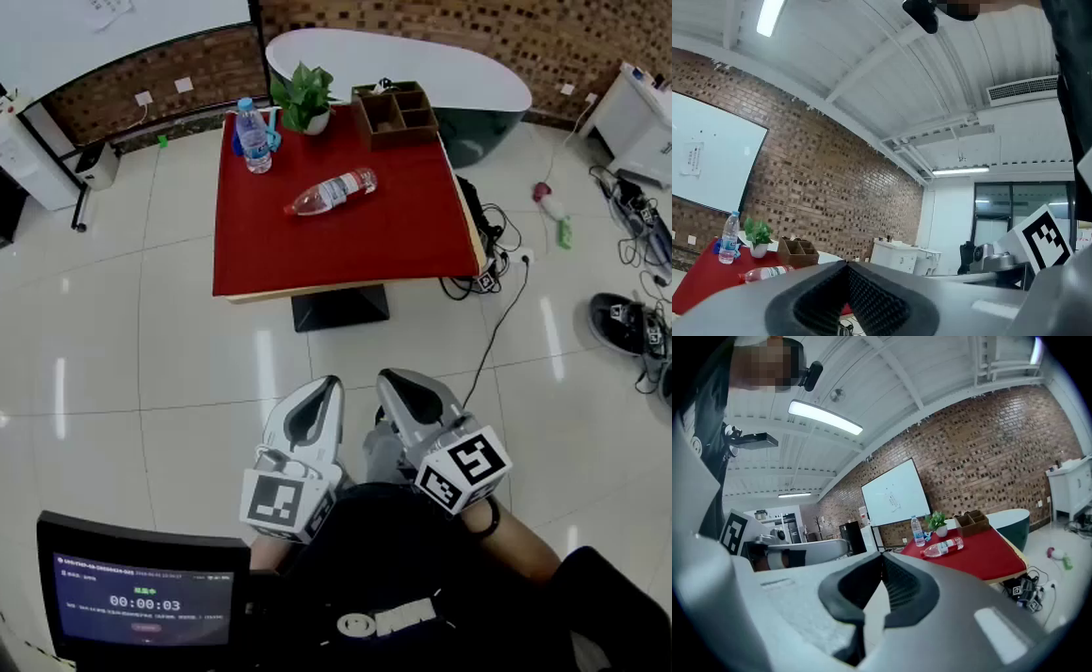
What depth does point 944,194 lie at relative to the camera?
13.397ft

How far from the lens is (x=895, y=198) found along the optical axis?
10.468 ft

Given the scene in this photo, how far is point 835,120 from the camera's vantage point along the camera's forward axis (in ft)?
7.231

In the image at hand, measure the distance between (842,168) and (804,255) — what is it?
5.494 feet

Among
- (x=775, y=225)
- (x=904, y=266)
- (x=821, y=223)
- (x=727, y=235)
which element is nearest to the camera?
(x=727, y=235)

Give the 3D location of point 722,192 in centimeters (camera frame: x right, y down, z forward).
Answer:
(-133.3, 14.8, 72.0)

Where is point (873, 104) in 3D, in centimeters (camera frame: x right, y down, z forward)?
(-12.4, -109.7, 244.7)

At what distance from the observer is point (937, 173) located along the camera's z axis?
12.401 feet

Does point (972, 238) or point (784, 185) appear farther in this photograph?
point (972, 238)

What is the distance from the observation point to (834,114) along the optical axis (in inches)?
86.91

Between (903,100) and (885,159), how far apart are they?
1.233 meters

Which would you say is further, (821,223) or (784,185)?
(821,223)

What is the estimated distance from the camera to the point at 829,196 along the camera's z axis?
1.912 meters

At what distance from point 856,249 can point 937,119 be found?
2665 millimetres

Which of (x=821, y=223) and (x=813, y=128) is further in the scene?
(x=813, y=128)

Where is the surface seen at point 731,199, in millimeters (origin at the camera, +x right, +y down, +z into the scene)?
(-1277, 226, 774)

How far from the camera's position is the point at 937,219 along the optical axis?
3819mm

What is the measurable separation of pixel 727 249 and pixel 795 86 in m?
2.197

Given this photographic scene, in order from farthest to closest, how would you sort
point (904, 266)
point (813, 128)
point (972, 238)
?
1. point (972, 238)
2. point (904, 266)
3. point (813, 128)

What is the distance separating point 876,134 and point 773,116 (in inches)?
84.07

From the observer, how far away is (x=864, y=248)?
228.0cm

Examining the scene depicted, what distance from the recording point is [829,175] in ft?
6.422

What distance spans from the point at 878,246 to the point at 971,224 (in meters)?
2.616
